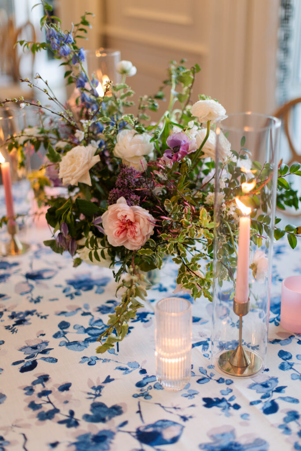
1. Ignore everything else; how wide is the tall glass cylinder vase at <244, 241>, in centimeters? Round it. Reply in plain English.
In reality, the tall glass cylinder vase at <244, 241> is 8 cm wide.
2. Ignore everything else; how wide is the fluted glass votive holder at <172, 342>, in centimeters? Round it. Reply in plain English.
In reality, the fluted glass votive holder at <172, 342> is 5 cm wide.
3. Please estimate the real-world length of the fluted glass votive holder at <172, 342>, taking its longest visible dimension. Report lengths in centimeters. Round it. Reply in plain English.
Lengthwise, the fluted glass votive holder at <172, 342> comes in at around 14 cm.
